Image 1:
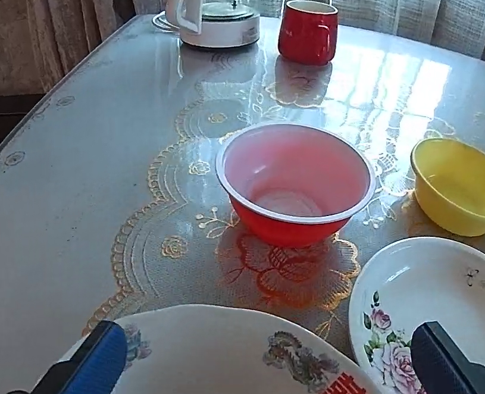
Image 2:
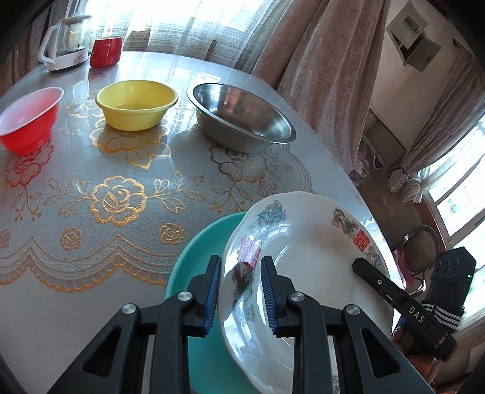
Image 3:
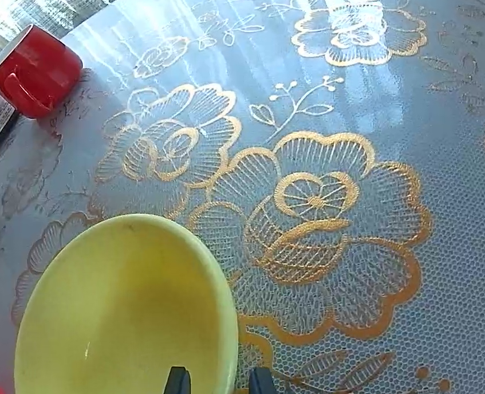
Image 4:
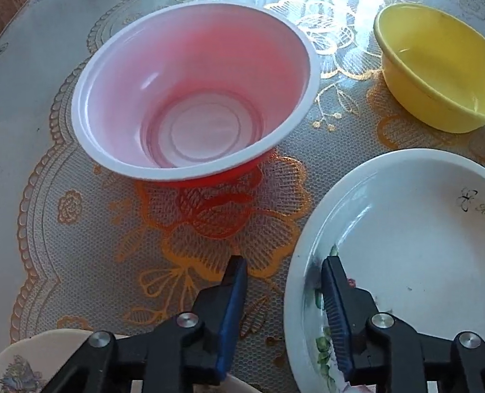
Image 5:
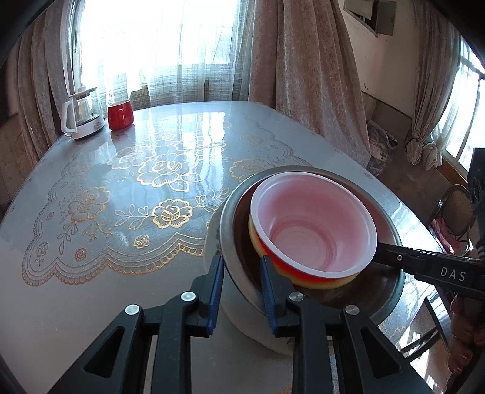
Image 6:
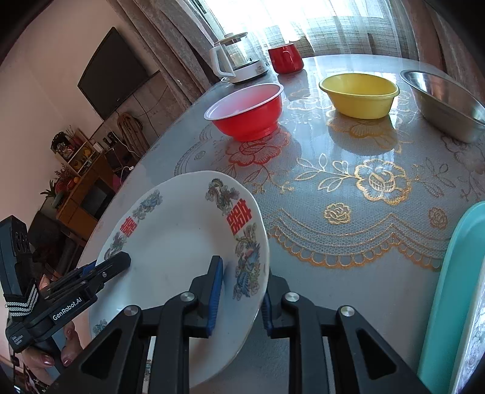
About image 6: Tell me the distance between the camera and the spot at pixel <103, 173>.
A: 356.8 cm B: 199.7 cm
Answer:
B: 199.7 cm
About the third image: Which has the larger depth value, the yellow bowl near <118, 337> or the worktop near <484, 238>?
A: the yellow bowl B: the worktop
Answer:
A: the yellow bowl
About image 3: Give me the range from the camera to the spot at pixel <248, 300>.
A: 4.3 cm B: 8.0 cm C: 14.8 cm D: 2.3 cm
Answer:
C: 14.8 cm
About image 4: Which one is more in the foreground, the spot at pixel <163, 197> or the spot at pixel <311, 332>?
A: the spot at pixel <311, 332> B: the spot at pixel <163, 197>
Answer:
A: the spot at pixel <311, 332>
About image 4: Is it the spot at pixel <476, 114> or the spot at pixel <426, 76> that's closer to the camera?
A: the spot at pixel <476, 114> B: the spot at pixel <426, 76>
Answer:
A: the spot at pixel <476, 114>
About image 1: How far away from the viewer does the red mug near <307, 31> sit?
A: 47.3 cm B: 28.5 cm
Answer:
A: 47.3 cm
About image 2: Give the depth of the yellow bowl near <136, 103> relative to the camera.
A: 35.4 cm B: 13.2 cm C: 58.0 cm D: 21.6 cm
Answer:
D: 21.6 cm
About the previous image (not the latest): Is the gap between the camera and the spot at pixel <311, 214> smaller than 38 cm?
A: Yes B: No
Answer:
A: Yes
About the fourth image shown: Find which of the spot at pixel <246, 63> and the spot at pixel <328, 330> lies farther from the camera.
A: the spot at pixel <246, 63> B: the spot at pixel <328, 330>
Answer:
A: the spot at pixel <246, 63>
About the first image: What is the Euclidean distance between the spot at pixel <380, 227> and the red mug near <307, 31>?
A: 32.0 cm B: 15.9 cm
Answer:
A: 32.0 cm
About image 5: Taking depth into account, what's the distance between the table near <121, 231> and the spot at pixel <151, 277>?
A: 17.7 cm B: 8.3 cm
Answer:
B: 8.3 cm
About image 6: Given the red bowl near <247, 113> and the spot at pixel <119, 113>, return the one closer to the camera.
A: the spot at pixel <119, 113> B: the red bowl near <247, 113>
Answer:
B: the red bowl near <247, 113>
